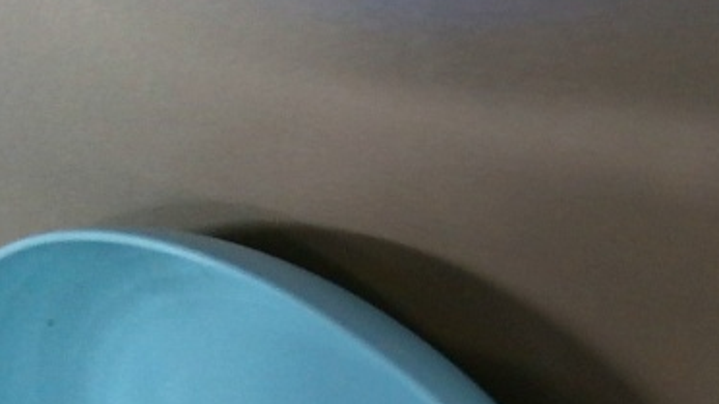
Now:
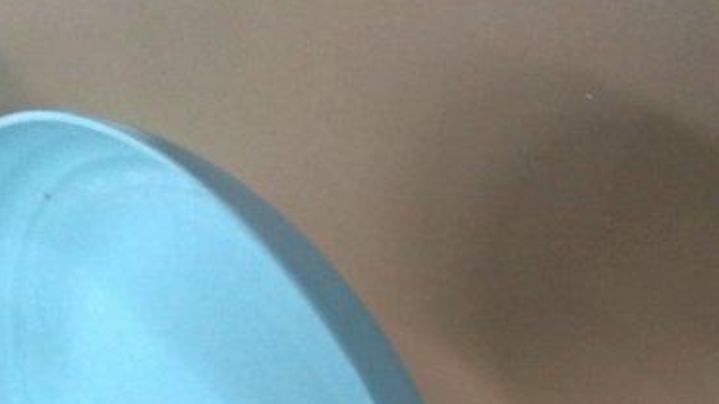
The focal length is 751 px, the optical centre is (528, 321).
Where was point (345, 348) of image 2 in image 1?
moved
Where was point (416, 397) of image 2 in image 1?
moved
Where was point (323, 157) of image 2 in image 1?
out of view
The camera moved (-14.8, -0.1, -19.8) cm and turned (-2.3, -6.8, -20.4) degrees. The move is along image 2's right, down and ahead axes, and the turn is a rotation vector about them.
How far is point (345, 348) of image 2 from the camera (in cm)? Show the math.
In image 1: it moved, so can't triangulate
Estimated depth: about 12.6 cm
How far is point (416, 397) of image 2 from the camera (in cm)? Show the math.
In image 1: it moved, so can't triangulate
Estimated depth: about 13.9 cm
